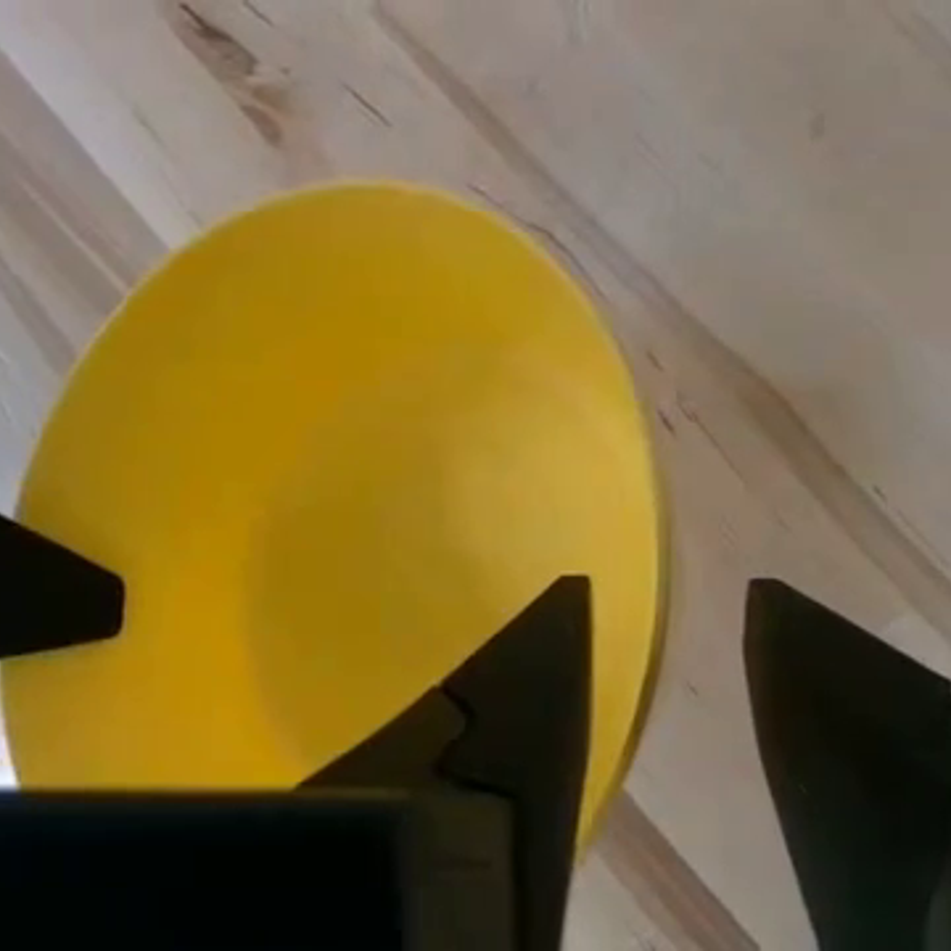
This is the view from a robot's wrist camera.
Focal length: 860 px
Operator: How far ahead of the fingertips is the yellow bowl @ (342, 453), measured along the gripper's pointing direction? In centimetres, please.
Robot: 6.5cm
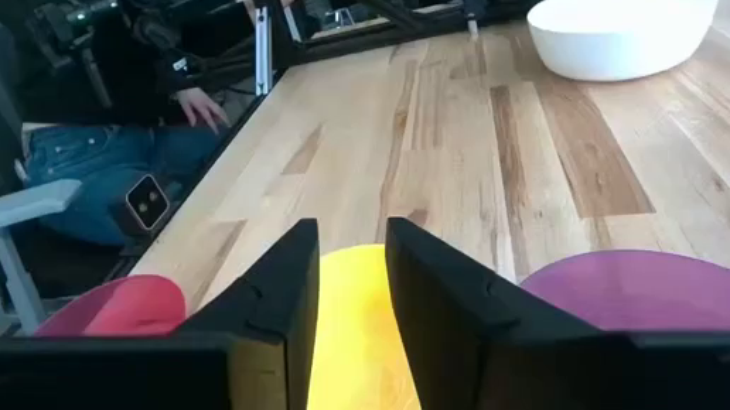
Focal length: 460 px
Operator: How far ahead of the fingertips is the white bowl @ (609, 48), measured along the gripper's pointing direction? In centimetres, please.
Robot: 32.2cm
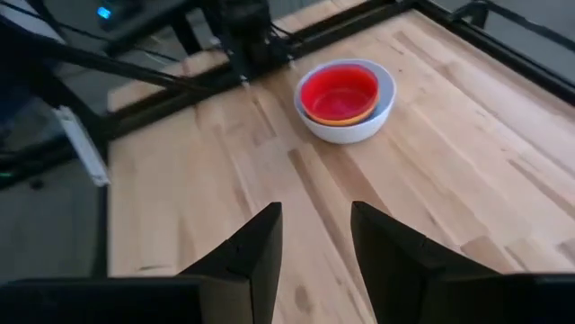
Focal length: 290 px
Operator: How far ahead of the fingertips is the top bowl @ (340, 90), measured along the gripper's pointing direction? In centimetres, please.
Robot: 40.8cm
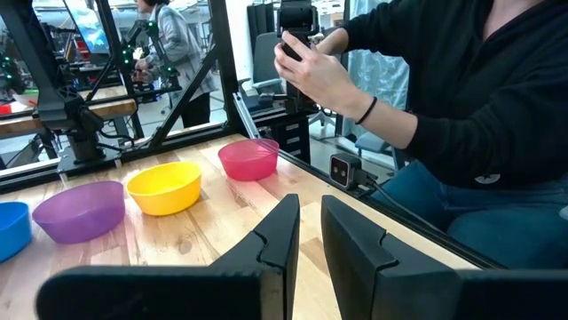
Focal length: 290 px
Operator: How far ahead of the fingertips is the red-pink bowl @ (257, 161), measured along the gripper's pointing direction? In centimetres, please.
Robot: 39.2cm
